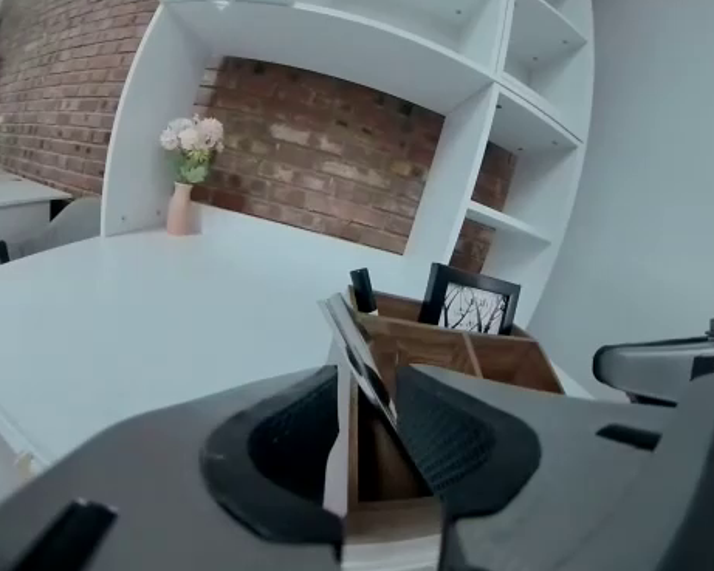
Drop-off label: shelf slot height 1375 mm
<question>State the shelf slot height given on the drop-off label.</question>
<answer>1375 mm</answer>
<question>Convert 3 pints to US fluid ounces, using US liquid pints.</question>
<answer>48 fluid ounces</answer>
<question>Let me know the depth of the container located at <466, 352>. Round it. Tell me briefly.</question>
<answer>About 17 centimetres.</answer>
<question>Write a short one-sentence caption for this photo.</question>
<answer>A gripper hovers over a wooden organizer on a white desk.</answer>
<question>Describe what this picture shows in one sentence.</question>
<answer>A gripper with two dark fingers reaches over a wooden desk organizer on a white desk, with white shelves, a brick wall and a vase of pale flowers behind it.</answer>
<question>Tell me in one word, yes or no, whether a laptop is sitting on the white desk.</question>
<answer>No</answer>
